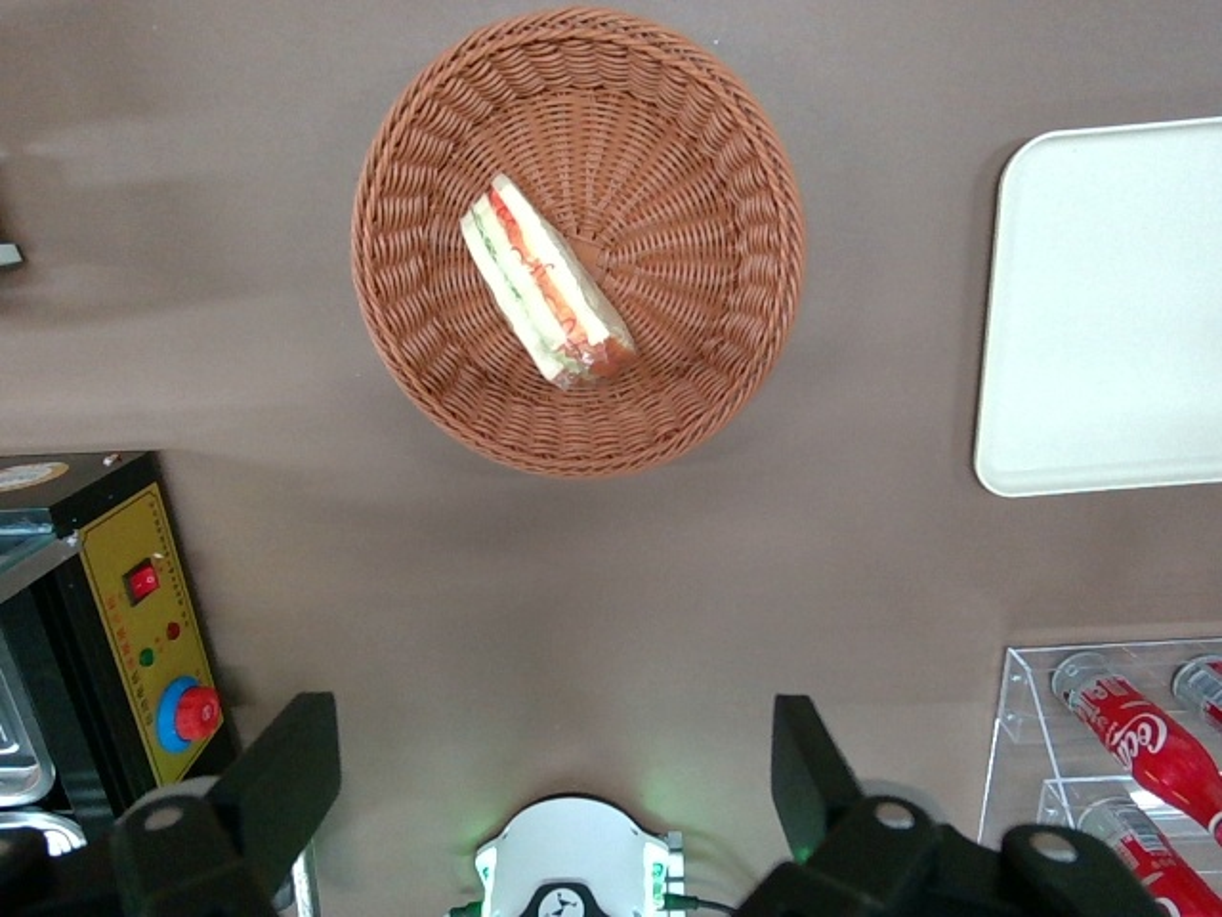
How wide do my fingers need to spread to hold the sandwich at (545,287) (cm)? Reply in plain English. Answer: Measured across, the sandwich at (545,287) comes to 5.8 cm.
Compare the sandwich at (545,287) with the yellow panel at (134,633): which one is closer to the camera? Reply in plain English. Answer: Of the sandwich at (545,287) and the yellow panel at (134,633), the shallower in depth is the sandwich.
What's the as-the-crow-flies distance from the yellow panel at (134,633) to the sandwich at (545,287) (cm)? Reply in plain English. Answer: The distance of the yellow panel at (134,633) from the sandwich at (545,287) is about 40.2 cm.
